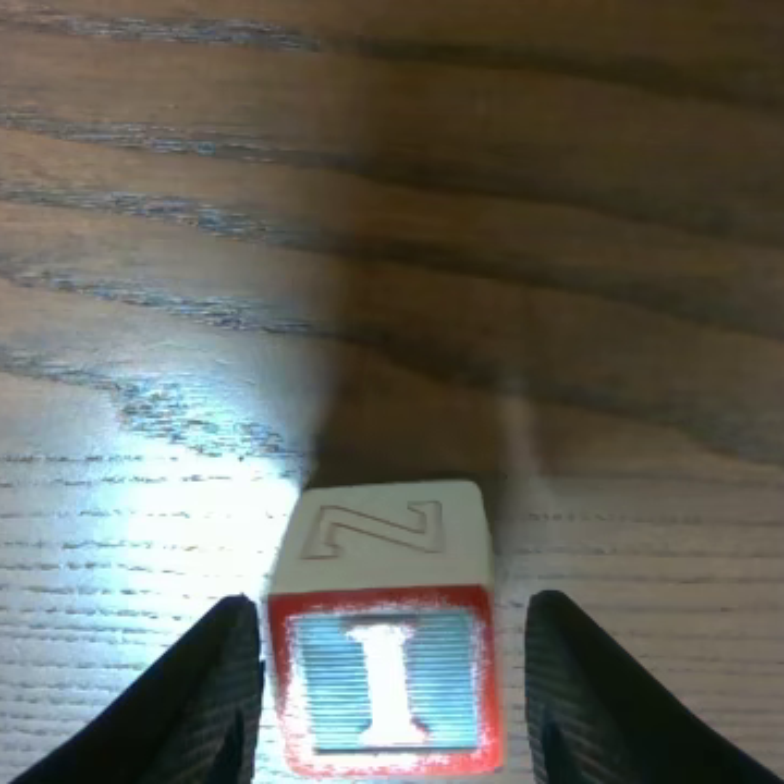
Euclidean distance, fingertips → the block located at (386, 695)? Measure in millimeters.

Around 8 millimeters.

